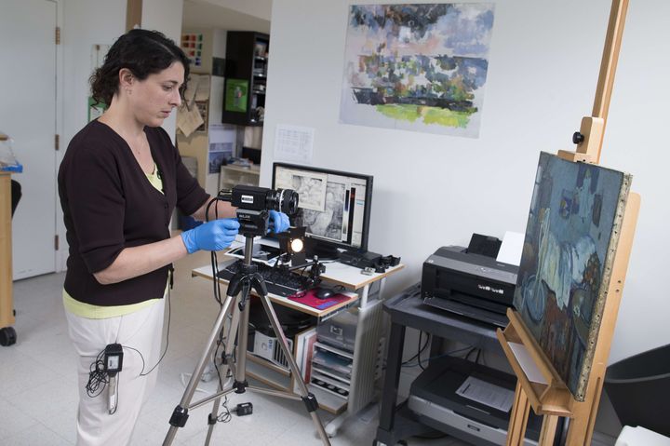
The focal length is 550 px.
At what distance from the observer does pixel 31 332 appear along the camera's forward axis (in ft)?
10.4

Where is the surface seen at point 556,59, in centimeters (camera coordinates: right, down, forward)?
(94, -70, 232)

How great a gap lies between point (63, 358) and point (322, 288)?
1.55 m

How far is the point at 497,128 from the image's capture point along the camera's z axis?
2.49 m

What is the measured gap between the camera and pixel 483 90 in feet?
8.20

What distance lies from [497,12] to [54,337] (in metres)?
2.92

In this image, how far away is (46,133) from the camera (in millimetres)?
4004

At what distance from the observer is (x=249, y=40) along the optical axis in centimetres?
583

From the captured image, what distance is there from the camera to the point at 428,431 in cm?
241

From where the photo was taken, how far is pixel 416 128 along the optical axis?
8.79 feet

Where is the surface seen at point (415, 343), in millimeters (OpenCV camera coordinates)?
(418, 623, 2836)

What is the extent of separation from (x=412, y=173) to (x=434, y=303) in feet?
2.51

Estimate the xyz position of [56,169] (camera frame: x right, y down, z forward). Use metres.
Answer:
(-2.12, -0.40, 4.17)

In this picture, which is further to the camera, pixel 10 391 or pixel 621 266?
pixel 10 391

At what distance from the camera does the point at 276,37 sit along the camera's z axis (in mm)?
3051

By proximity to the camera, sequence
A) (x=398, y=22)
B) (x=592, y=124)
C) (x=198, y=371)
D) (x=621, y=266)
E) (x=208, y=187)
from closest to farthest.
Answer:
(x=621, y=266)
(x=592, y=124)
(x=198, y=371)
(x=398, y=22)
(x=208, y=187)

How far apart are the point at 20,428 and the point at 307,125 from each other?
6.45 feet

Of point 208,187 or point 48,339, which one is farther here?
point 208,187

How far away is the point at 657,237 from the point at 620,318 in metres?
0.37

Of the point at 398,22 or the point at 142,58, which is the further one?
the point at 398,22

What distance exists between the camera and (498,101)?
2475mm

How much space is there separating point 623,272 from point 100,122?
4.29 ft

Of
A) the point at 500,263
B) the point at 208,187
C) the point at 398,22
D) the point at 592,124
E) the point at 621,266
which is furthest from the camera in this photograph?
the point at 208,187
